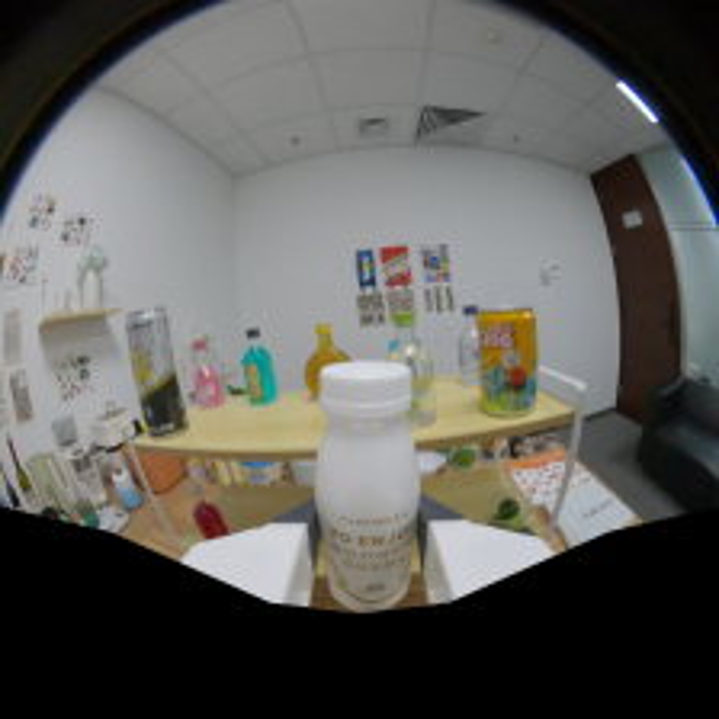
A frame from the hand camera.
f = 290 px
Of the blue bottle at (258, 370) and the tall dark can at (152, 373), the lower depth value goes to the tall dark can.
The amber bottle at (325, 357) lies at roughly 335 mm from the camera.
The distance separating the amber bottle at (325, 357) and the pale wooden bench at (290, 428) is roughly 104 mm.
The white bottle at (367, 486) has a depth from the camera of 93 mm.
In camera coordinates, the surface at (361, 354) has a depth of 2077 mm.
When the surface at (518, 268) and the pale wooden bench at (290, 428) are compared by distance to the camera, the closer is the pale wooden bench at (290, 428).
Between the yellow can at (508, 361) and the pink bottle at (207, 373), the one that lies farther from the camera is the pink bottle.
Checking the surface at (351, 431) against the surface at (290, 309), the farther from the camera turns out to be the surface at (290, 309).
